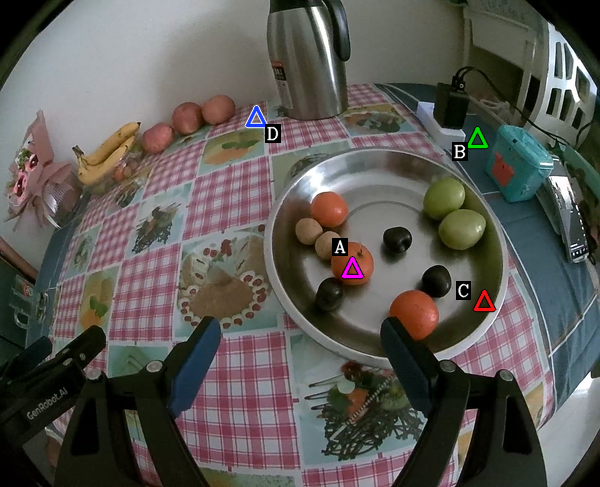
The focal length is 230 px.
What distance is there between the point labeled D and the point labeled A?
around 39.4 centimetres
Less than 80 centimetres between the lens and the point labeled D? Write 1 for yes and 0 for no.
1
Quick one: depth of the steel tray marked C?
around 14.8 centimetres
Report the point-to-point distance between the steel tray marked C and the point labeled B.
around 32.7 centimetres
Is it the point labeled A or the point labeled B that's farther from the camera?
the point labeled B
